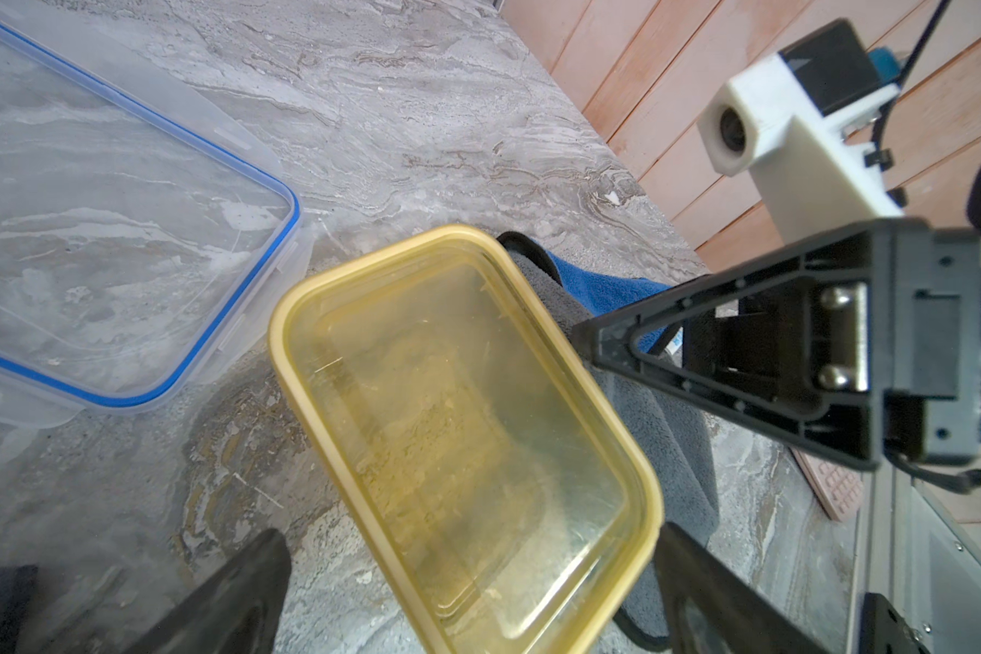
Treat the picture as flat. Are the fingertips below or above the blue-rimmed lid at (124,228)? Below.
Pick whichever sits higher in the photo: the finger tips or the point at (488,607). The finger tips.
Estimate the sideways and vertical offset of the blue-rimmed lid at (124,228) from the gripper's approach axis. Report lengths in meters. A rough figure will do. 0.18 meters left, then 0.05 meters up.
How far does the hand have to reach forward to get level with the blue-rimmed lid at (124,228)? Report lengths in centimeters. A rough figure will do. About 13 centimeters.
